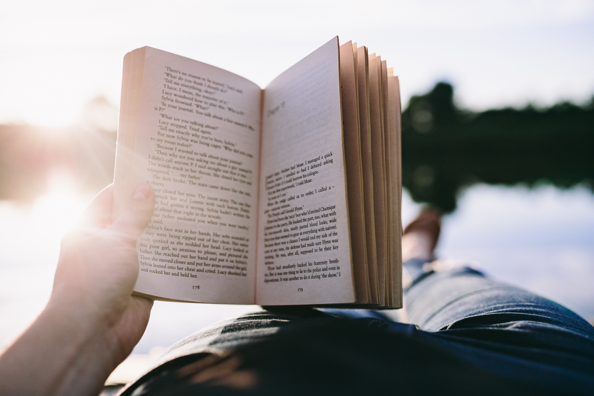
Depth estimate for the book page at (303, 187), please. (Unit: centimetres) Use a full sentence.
In this image, the depth of the book page at (303, 187) is roughly 26.0 centimetres.
